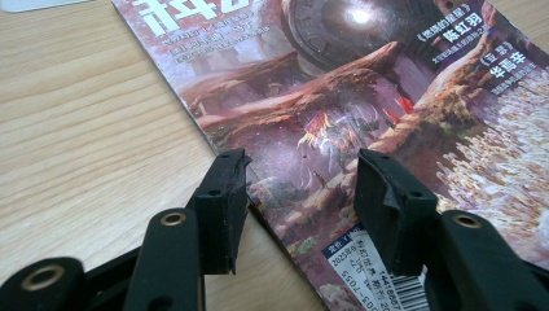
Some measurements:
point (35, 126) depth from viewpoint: 5.0 in.
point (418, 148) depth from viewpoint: 4.6 in.
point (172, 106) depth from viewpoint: 5.4 in.
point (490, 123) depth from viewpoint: 5.1 in.
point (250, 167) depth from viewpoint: 4.1 in.
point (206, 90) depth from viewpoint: 5.2 in.
